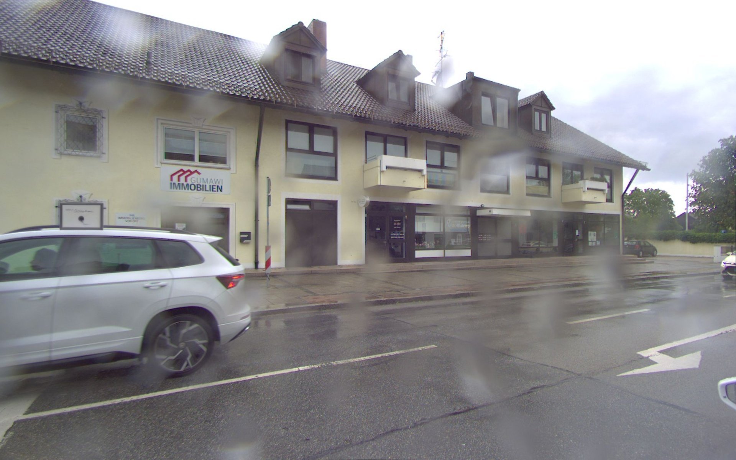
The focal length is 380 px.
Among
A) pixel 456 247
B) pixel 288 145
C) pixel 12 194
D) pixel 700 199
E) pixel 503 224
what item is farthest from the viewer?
pixel 700 199

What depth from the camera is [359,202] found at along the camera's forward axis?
51.7 feet

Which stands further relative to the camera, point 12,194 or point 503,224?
point 503,224

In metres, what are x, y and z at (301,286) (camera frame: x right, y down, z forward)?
(-1.94, 1.44, 10.59)

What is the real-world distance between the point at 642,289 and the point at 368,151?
10.9 meters

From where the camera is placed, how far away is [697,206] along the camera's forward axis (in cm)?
3554

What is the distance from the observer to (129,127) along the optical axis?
12074 mm

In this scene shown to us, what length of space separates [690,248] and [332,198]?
33.5 m

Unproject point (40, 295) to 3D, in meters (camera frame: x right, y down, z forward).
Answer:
(-3.08, 0.57, 3.52)

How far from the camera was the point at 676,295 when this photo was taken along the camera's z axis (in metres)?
9.86

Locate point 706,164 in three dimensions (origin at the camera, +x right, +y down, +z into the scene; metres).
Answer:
(32.63, -6.36, 36.72)

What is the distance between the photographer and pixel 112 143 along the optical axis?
38.8 feet

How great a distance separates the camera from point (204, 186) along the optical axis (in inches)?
518

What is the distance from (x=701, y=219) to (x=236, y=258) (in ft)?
148

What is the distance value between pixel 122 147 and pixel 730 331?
15.4 meters

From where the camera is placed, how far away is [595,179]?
22.2 m

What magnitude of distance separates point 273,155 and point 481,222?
1108cm

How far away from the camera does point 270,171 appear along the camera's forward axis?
1427 centimetres

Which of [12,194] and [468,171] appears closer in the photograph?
[12,194]

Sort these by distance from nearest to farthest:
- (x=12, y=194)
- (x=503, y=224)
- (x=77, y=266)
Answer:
(x=77, y=266) → (x=12, y=194) → (x=503, y=224)

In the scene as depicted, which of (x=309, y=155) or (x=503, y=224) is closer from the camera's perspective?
(x=309, y=155)

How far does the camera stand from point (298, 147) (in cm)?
1484

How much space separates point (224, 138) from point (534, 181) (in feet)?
56.0
